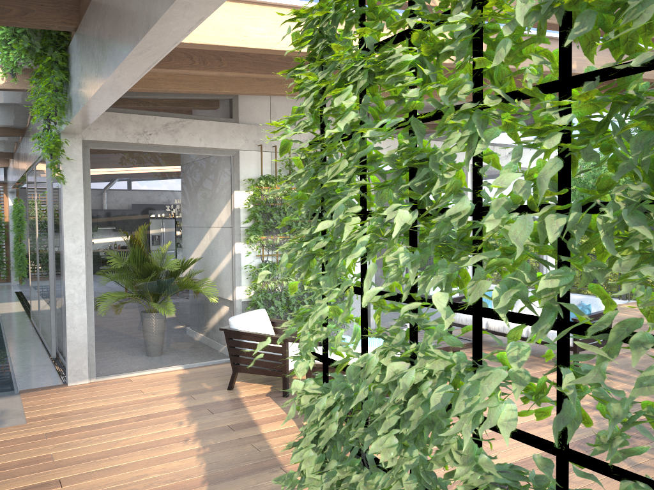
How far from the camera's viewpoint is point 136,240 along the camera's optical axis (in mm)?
6485

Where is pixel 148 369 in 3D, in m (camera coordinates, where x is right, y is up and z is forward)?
(-2.08, -1.45, 6.60)

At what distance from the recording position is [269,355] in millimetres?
5677

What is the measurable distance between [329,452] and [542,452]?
10.4 feet

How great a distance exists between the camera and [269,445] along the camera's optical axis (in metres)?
4.41

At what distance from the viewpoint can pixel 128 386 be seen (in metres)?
6.06

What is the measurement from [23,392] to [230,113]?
3892 mm

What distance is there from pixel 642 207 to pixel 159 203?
6.25 metres

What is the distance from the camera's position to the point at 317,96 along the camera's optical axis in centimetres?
163

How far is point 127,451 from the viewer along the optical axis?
4327 millimetres

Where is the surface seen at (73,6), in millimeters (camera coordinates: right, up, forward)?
(-2151, 2027, 4800)

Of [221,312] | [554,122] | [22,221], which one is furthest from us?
[22,221]

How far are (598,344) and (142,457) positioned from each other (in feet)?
17.4

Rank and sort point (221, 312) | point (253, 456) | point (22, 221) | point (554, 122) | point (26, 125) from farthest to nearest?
point (22, 221)
point (26, 125)
point (221, 312)
point (253, 456)
point (554, 122)

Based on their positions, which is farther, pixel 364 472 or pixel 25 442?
pixel 25 442

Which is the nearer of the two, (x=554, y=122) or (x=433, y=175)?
(x=554, y=122)

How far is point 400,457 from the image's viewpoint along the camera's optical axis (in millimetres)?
1297

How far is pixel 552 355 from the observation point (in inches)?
46.4

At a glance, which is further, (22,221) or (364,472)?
(22,221)

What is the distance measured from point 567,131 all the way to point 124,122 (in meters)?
6.10

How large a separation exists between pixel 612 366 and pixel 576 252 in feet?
21.6

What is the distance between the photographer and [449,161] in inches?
46.4

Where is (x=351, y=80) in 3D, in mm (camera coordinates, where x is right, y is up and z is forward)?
(61, 409, 1410)
